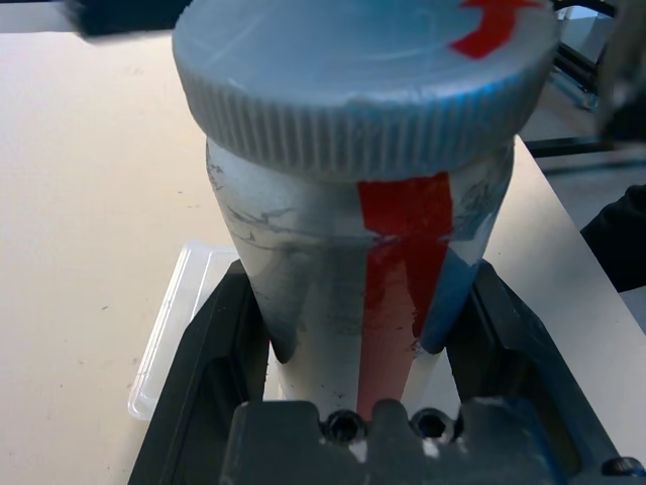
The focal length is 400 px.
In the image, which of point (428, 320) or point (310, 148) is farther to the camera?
point (428, 320)

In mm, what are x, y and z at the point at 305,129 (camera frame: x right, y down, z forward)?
(-2, -15, 51)

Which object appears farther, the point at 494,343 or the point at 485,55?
the point at 494,343

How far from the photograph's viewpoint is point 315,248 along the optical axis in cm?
6.3

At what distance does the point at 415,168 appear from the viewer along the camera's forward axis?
0.177 ft

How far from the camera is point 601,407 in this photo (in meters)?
0.20

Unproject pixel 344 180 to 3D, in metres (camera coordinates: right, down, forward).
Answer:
(0.003, -0.009, 0.055)

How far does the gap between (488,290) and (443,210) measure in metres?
0.04

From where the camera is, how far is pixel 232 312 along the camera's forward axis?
0.299 feet

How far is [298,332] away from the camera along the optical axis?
8.5cm

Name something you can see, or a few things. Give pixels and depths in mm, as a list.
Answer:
- bottle (373, 294): 70 mm

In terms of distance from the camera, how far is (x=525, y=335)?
0.267ft

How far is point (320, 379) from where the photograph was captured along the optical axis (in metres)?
0.10

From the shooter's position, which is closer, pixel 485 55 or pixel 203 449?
pixel 485 55

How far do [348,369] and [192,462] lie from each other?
0.120 ft

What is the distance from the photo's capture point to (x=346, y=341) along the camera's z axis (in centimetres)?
8.1

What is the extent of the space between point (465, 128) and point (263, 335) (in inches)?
2.94

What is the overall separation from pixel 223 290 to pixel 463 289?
5.6cm
